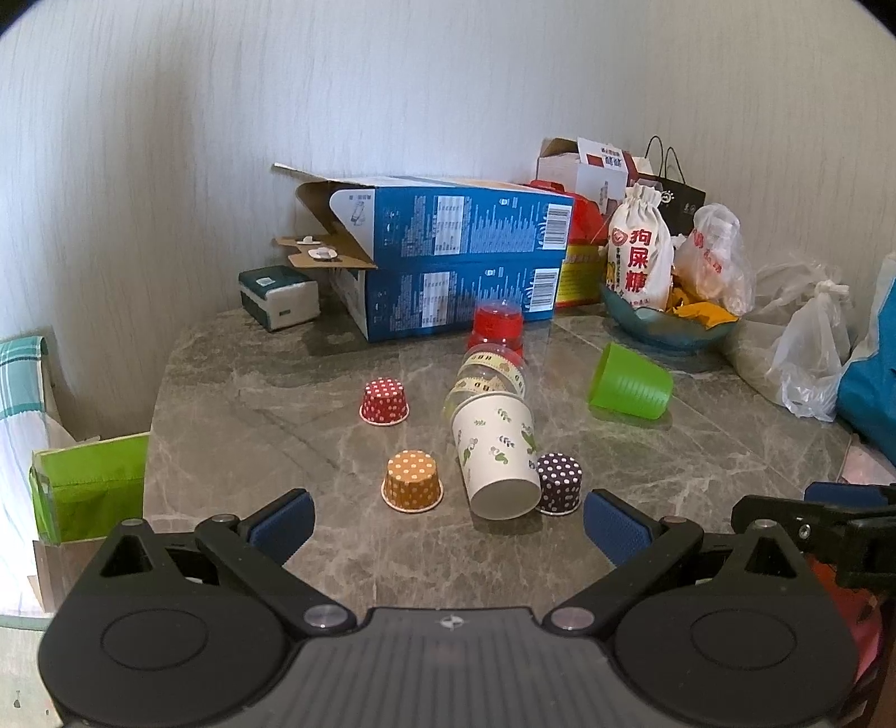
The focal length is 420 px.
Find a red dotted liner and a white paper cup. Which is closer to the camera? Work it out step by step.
Red dotted liner: at (384, 405), depth ≈ 39.1 cm
White paper cup: at (493, 425), depth ≈ 30.5 cm
Depths: 30.5 < 39.1
Answer: white paper cup
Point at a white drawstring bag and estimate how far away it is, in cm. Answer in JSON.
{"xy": [639, 246], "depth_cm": 52.9}
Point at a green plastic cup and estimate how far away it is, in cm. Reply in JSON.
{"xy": [626, 382], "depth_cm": 40.1}
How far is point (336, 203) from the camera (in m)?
0.426
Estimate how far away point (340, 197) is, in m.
0.423
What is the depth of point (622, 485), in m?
0.342
